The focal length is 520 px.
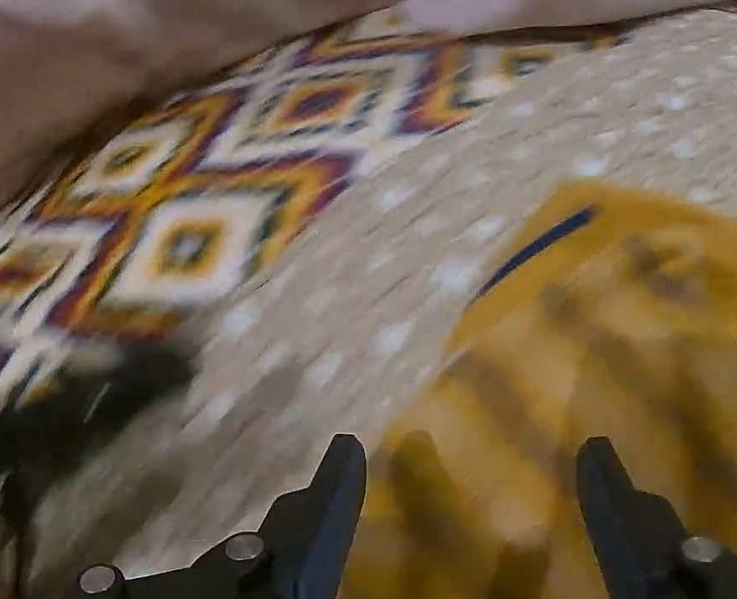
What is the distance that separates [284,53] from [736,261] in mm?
339

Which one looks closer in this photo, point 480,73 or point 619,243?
point 619,243

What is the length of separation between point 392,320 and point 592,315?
84 mm

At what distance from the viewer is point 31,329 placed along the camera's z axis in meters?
0.274

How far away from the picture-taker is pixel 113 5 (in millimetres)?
271

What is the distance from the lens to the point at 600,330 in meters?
0.171

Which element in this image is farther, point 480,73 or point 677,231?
point 480,73

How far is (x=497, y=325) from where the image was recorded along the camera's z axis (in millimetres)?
181

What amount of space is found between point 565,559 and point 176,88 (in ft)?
1.307

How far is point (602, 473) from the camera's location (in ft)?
0.303

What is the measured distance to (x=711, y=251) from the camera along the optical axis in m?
0.185

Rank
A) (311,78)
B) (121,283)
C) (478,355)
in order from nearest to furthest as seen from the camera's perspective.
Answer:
1. (478,355)
2. (121,283)
3. (311,78)

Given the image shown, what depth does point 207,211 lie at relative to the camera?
28.5cm

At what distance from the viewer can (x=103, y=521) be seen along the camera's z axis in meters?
0.195

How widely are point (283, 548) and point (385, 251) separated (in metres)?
0.173

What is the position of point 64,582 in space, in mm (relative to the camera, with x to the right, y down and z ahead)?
(-146, 124, 182)

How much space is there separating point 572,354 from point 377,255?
0.104 meters

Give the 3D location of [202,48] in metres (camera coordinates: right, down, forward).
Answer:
(-0.131, -0.184, 0.344)

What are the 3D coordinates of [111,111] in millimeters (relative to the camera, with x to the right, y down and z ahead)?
(-212, -147, 363)

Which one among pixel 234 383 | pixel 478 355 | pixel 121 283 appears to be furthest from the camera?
pixel 121 283

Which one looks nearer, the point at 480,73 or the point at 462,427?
the point at 462,427

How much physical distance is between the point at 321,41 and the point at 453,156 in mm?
181

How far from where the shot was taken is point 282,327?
0.229 meters
